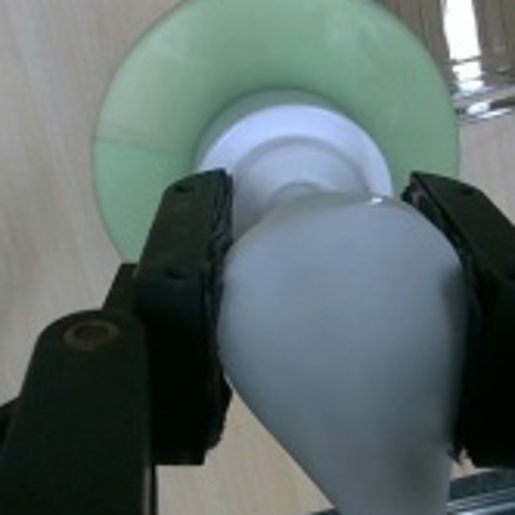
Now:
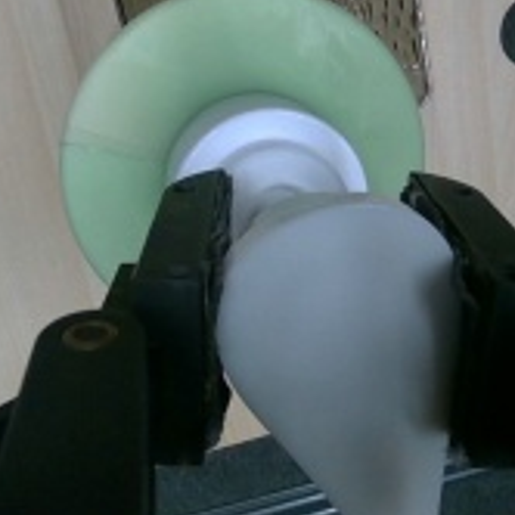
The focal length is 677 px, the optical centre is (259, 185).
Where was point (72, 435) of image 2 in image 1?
on the gripper
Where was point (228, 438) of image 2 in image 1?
hidden
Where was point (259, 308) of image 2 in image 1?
moved
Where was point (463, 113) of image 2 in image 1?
out of view
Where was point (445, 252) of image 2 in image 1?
on the gripper
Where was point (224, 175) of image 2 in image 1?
moved
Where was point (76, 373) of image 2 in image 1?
on the gripper
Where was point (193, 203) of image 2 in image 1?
on the gripper
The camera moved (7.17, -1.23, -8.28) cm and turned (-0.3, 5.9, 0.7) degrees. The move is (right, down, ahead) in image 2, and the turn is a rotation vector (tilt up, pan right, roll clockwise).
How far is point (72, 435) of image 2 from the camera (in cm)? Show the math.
In image 1: it moves with the camera, so can't triangulate
Depth by eye: about 5.8 cm
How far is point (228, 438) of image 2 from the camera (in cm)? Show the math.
In image 1: hidden, so can't triangulate
Depth by eye: about 48.7 cm
